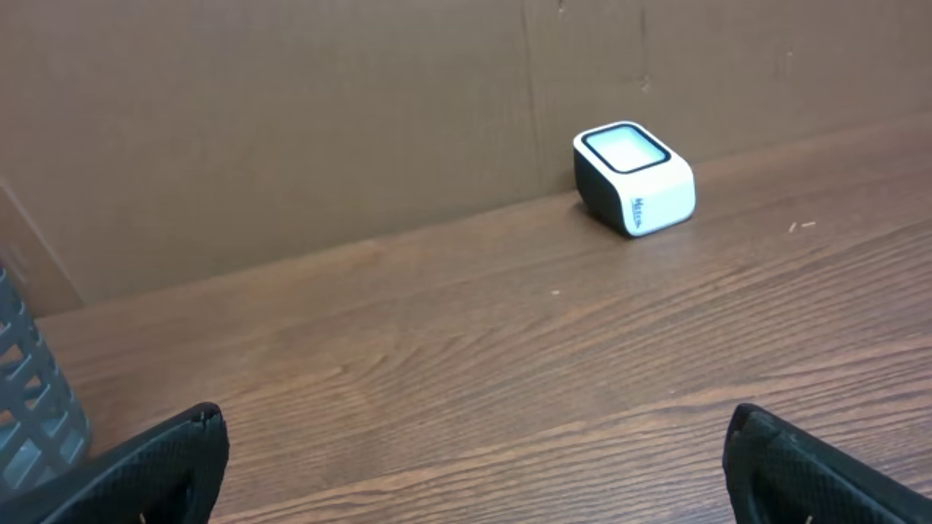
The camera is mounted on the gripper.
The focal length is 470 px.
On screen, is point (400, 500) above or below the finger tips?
Below
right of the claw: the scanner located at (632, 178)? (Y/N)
Y
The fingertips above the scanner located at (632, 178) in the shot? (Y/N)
N
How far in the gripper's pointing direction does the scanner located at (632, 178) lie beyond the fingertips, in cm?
Approx. 39.9 cm
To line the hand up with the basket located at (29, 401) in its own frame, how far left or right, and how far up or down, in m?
0.248 m left; 0.114 m down
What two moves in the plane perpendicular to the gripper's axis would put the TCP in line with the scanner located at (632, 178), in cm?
16.7 cm right; 6.1 cm down
